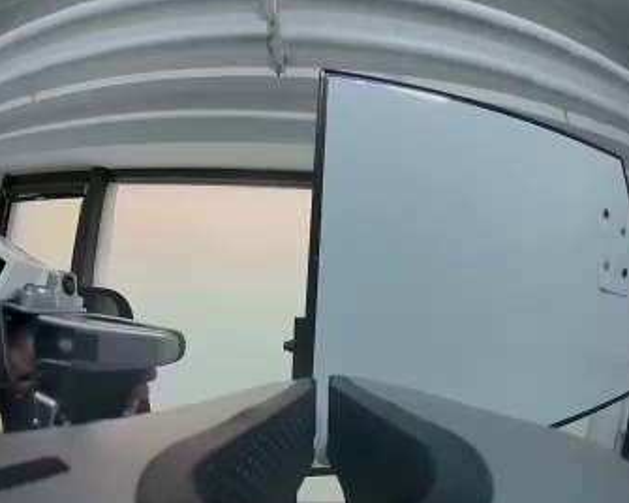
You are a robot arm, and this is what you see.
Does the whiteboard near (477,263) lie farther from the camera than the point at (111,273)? No.
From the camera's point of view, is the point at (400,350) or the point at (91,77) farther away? The point at (91,77).
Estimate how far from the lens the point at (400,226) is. About 0.596 metres.
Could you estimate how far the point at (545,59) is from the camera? About 0.721 metres.
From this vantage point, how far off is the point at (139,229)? About 1.409 metres.
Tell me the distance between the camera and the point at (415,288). About 0.583 metres.
